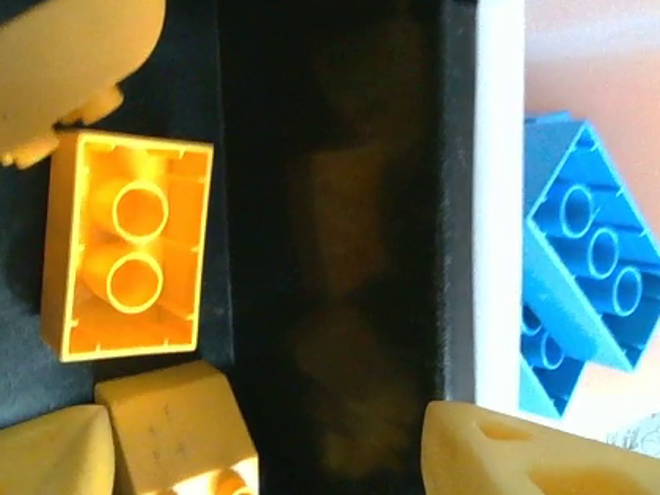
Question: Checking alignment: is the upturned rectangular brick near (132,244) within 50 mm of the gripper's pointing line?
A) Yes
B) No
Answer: A

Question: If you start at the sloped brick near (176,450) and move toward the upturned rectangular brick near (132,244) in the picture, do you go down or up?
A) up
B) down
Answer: A

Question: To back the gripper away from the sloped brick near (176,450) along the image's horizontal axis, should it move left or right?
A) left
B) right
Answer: B

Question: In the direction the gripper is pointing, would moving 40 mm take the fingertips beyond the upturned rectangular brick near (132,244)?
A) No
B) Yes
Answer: A

